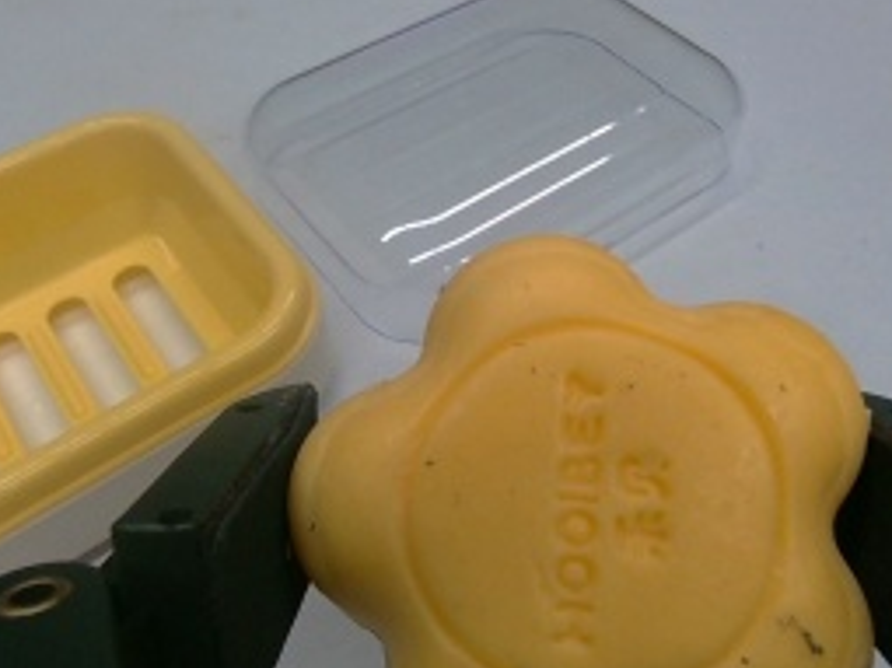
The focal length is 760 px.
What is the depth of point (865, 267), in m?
0.207
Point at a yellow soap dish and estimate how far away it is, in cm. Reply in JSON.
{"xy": [19, 323], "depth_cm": 18.5}
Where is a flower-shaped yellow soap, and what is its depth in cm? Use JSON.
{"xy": [568, 494], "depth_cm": 6.8}
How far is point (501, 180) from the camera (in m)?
0.225
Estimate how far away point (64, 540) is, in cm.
14.7
